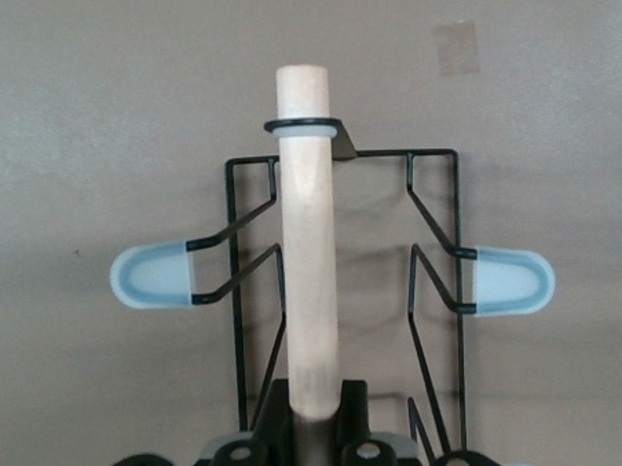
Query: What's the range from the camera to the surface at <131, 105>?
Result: 31.6 cm
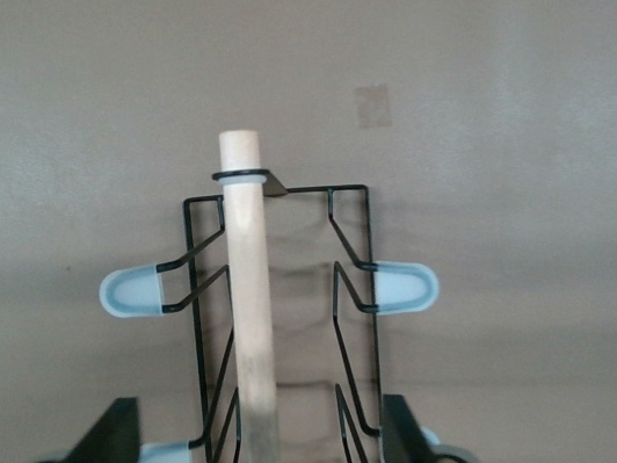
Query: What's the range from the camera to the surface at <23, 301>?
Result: 32.7 cm
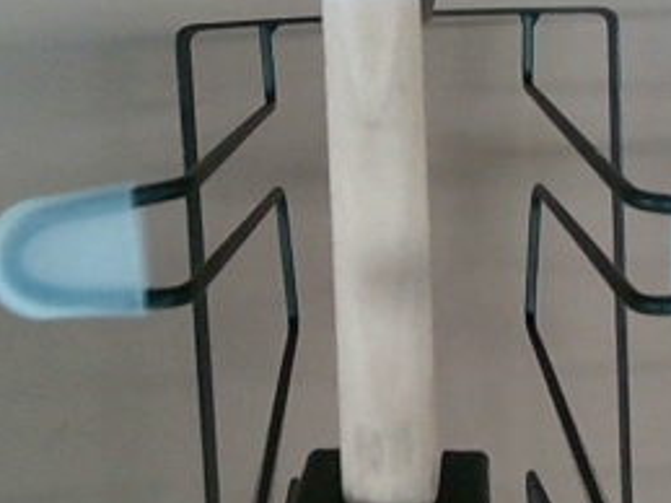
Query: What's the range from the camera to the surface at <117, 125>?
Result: 40.5 cm
